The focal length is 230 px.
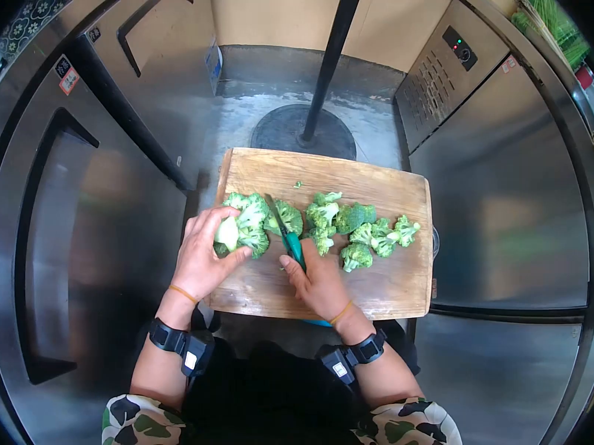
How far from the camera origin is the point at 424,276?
454 millimetres

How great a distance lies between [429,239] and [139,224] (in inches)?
27.39

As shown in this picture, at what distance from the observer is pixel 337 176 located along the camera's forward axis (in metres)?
0.472

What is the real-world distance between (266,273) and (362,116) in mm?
914

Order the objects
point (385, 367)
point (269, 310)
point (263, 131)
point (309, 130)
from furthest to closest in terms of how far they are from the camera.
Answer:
point (263, 131), point (309, 130), point (269, 310), point (385, 367)

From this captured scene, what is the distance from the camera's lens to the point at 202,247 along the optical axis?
10.69 inches

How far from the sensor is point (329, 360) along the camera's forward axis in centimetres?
26.5

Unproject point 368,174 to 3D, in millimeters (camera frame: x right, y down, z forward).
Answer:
(160, -108, 489)

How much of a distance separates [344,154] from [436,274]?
54.7 centimetres

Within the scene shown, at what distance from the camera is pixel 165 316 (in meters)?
0.233

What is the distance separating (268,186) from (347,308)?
0.281m

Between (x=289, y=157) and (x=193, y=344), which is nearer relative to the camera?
(x=193, y=344)

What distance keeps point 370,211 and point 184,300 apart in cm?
36.0

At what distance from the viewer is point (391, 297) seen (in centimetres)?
43.4

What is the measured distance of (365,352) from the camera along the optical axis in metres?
0.261

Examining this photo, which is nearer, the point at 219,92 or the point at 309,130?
the point at 309,130

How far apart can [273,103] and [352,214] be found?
771 millimetres

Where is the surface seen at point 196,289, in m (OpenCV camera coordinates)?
(-0.125, 0.083, 0.257)

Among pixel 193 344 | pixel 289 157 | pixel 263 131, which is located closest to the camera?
pixel 193 344

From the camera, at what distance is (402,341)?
373mm

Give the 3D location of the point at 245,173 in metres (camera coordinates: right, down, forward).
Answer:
(-0.104, -0.101, 0.453)

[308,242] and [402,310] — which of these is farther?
[402,310]

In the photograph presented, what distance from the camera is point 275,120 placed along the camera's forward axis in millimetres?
865
